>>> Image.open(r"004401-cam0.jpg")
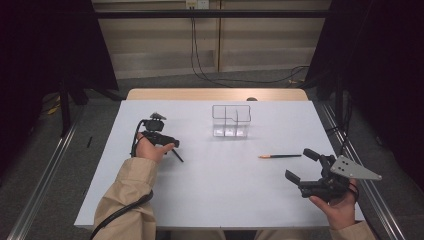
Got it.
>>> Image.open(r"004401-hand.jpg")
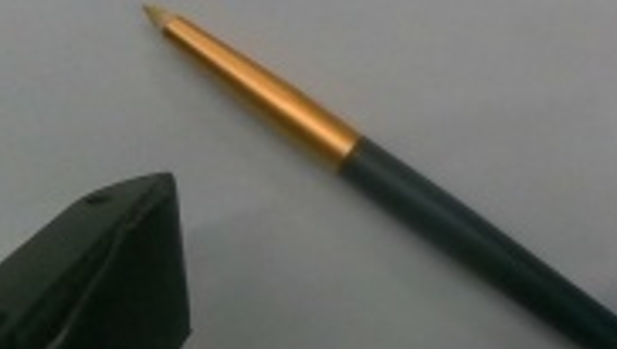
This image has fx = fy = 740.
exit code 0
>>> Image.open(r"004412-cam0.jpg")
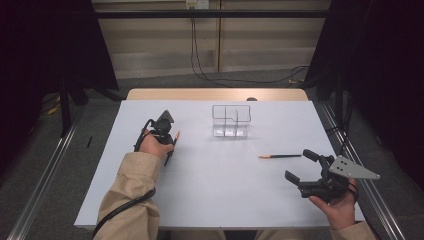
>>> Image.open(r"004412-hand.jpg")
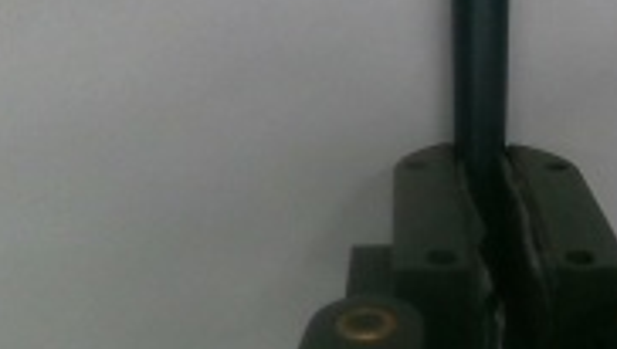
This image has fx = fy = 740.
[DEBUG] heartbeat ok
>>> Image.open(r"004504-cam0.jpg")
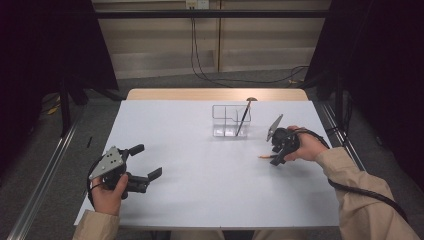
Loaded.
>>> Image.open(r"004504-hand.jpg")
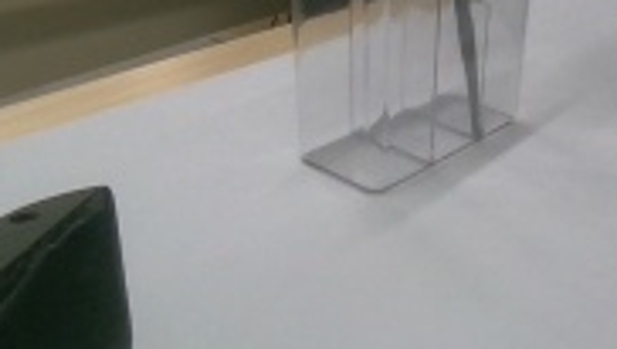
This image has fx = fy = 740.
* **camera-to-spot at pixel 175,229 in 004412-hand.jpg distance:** 10.9cm
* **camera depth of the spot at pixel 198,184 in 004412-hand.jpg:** 10.9cm
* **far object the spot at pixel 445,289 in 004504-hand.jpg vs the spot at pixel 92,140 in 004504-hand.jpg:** the spot at pixel 92,140 in 004504-hand.jpg
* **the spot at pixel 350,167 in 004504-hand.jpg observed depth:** 37.6cm
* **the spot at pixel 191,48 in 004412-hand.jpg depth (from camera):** 10.7cm
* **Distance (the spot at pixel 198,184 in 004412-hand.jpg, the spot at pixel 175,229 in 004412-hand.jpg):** 0.7cm
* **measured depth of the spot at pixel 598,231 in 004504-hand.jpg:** 32.2cm
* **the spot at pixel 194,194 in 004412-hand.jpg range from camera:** 10.9cm
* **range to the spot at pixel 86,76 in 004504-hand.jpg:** 171.7cm
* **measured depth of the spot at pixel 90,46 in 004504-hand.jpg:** 169.8cm
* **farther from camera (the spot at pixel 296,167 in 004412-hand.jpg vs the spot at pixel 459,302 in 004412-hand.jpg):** the spot at pixel 296,167 in 004412-hand.jpg
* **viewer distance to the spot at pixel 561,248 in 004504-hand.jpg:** 31.3cm
